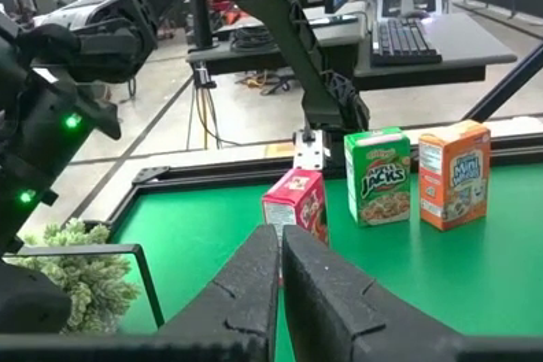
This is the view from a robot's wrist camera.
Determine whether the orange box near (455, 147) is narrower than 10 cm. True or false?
True.

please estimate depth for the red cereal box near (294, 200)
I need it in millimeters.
459 mm.

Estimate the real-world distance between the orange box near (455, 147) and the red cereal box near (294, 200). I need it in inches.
8.4 in.

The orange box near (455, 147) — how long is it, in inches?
5.1 in.

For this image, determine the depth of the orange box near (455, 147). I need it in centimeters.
51.9 cm.

